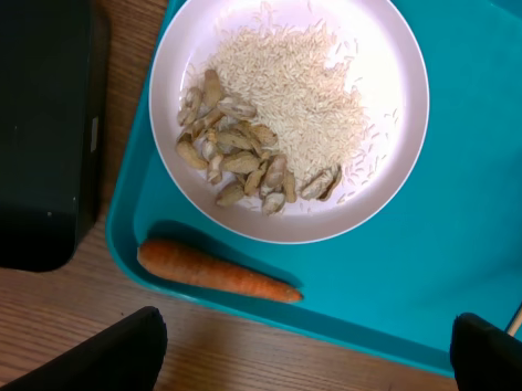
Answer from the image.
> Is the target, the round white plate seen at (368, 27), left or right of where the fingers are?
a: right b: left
a: right
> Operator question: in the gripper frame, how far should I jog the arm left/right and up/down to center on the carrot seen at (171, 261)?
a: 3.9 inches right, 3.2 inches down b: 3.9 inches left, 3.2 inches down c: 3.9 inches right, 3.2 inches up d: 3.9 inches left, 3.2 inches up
b: 3.9 inches left, 3.2 inches down
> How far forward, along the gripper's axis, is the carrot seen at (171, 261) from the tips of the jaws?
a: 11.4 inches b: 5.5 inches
b: 5.5 inches
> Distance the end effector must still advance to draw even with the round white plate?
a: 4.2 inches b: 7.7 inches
b: 7.7 inches
